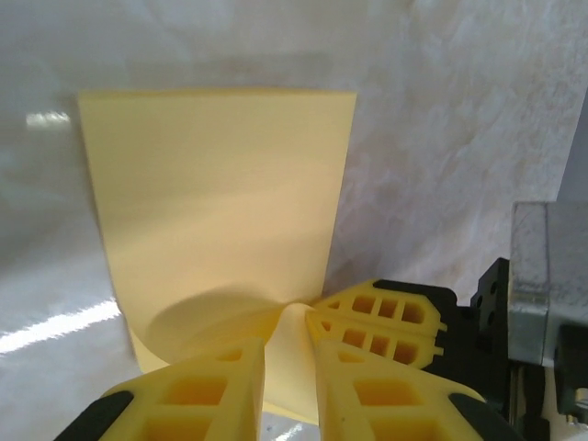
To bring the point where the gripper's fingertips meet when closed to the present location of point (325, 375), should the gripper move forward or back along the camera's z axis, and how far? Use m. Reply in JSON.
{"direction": "back", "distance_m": 0.020}

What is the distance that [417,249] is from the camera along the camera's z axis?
25.0 centimetres

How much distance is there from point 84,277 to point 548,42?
0.383 m

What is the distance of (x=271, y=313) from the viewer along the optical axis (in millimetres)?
167

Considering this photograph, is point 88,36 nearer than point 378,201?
Yes

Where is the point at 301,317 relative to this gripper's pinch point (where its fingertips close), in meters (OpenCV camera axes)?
(0.005, 0.009, 0.071)

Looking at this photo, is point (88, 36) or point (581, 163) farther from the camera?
point (581, 163)

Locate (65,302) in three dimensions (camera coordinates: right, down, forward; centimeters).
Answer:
(-6.9, 2.4, 11.0)

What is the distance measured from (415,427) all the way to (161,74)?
11.2 cm

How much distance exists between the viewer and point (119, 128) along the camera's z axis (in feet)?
0.346

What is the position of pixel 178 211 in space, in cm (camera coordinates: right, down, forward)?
(-3.8, -0.4, 12.5)

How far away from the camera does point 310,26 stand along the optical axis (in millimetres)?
142

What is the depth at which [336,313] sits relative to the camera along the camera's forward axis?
16.1 cm

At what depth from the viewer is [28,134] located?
9.3 centimetres

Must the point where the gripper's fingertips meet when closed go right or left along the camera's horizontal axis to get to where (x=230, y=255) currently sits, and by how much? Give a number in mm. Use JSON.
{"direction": "left", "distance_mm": 24}

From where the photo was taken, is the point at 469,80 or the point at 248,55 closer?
the point at 248,55

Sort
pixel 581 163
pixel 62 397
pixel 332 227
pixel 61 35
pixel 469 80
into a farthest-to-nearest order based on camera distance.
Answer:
pixel 581 163 → pixel 469 80 → pixel 332 227 → pixel 62 397 → pixel 61 35

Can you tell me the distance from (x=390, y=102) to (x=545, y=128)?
0.269 meters

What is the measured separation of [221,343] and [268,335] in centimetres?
2.1

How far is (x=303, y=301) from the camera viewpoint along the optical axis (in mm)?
183

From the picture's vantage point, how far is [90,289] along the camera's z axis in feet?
0.376

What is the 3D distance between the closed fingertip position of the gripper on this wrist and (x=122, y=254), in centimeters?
6.5

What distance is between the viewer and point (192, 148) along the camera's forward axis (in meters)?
0.121

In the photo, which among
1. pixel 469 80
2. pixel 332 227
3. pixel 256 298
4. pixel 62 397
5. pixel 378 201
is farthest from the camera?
pixel 469 80

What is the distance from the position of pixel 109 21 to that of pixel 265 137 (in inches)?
2.42

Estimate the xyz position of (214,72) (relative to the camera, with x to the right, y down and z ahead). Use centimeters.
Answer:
(-2.5, -5.1, 12.1)

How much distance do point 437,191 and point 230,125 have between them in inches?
6.76
